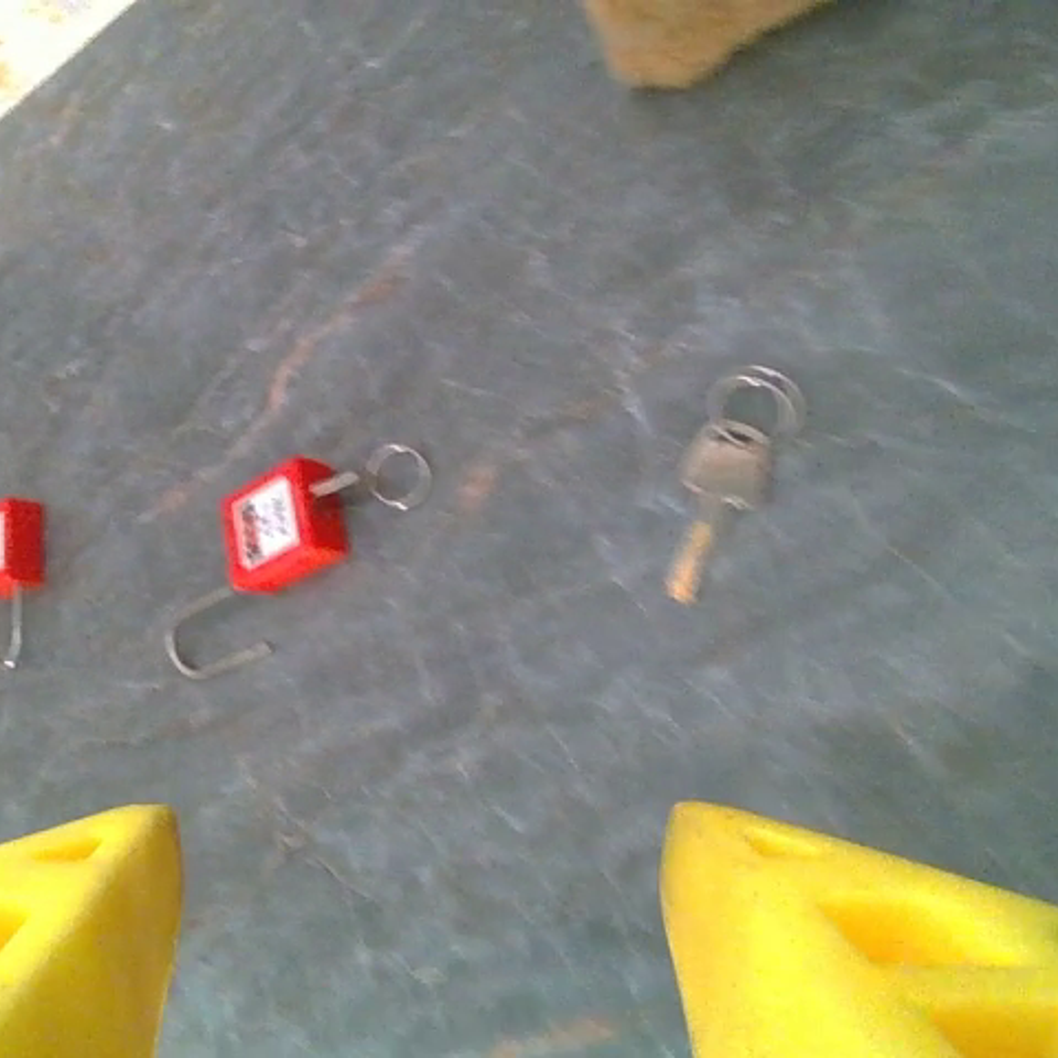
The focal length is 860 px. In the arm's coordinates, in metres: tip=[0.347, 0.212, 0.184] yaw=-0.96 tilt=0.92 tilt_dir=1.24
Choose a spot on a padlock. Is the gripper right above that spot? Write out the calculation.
Padlock: pixel (5, 530)
Where the gripper would land: (814, 779)
Gap right in the picture: about -0.371 m
Gap up in the picture: about 0.115 m
Picture right, in the arm's axes = (cos(yaw), sin(yaw)) = (cos(-0.96), sin(-0.96)) = (0.574, -0.819)
Picture up, in the arm's axes = (-sin(yaw), cos(yaw)) = (0.819, 0.574)
Move = gap right * picture right + gap up * picture up = -0.371 * (0.574, -0.819) + 0.115 * (0.819, 0.574) = (-0.119, 0.370) m
New position = tip + move = (0.347, 0.212) + (-0.119, 0.370) = (0.228, 0.582) m
Distance to move = sqrt((-0.119)^2 + 0.370^2) = 0.389 m
Lined up (within 0.02 m)? 0.389 >= 0.02, so no
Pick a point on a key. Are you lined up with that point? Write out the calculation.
Key: pixel (726, 468)
Where the gripper would land: (814, 779)
Gap right in the picture: about -0.014 m
Gap up in the picture: about 0.086 m
Picture right, in the arm's axes = (cos(yaw), sin(yaw)) = (cos(-0.96), sin(-0.96)) = (0.574, -0.819)
Picture up, in the arm's axes = (-sin(yaw), cos(yaw)) = (0.819, 0.574)
Move = gap right * picture right + gap up * picture up = -0.014 * (0.574, -0.819) + 0.086 * (0.819, 0.574) = (0.062, 0.061) m
New position = tip + move = (0.347, 0.212) + (0.062, 0.061) = (0.409, 0.273) m
Distance to move = sqrt(0.062^2 + 0.061^2) = 0.087 m
Lined up (within 0.02 m)? 0.087 >= 0.02, so no
